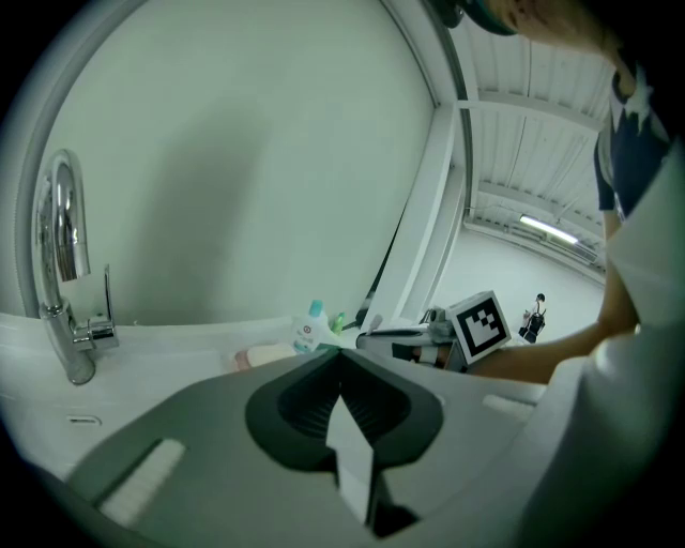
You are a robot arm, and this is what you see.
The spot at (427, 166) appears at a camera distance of 40 in.
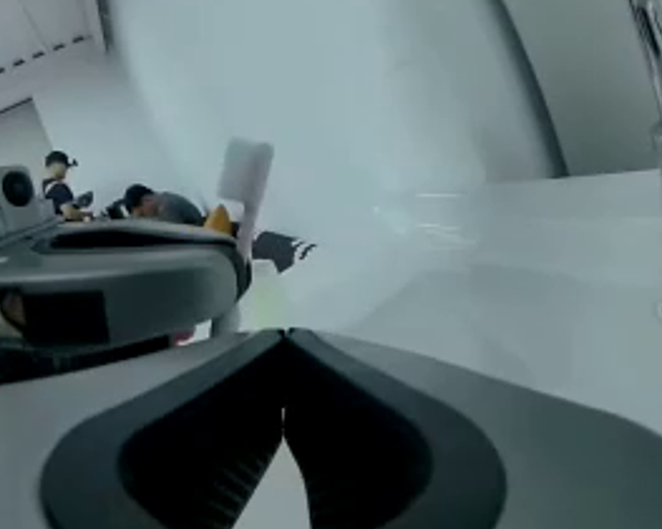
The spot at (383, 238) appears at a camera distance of 24 in.
